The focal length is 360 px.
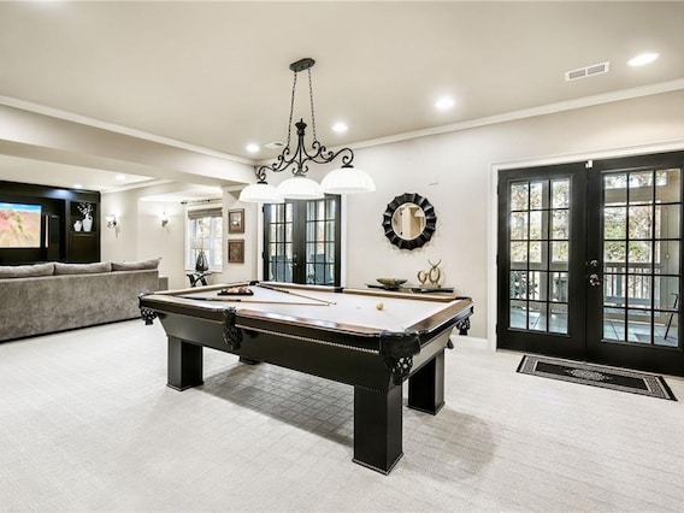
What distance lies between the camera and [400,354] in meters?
1.66

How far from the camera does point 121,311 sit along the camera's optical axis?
5.49 meters

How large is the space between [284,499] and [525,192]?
3.80m

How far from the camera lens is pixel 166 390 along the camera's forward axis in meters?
2.96

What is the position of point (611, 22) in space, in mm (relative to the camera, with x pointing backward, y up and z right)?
(-2371, 1539, 1768)

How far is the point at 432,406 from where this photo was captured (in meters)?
2.62

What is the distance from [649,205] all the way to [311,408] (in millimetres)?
3650

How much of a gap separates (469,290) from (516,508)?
9.22 ft

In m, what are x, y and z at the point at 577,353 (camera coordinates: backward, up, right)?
(-3.77, -1.01, 2.46)

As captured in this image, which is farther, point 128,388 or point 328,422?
point 128,388

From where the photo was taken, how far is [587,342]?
3722 millimetres

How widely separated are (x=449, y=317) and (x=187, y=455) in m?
1.74

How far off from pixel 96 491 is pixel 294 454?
0.99 meters

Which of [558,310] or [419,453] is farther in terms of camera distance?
[558,310]

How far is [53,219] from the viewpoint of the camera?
8.94m

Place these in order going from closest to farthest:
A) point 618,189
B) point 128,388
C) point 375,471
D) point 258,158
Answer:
point 375,471
point 128,388
point 618,189
point 258,158

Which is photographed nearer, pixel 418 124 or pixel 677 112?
pixel 677 112

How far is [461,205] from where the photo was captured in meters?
4.33

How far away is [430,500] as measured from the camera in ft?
5.66

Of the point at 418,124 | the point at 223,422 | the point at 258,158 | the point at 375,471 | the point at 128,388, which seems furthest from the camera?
the point at 258,158

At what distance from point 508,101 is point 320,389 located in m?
3.37

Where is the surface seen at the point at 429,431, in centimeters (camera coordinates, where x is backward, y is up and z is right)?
(-237, -116, 58)

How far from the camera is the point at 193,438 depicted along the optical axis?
2231 millimetres
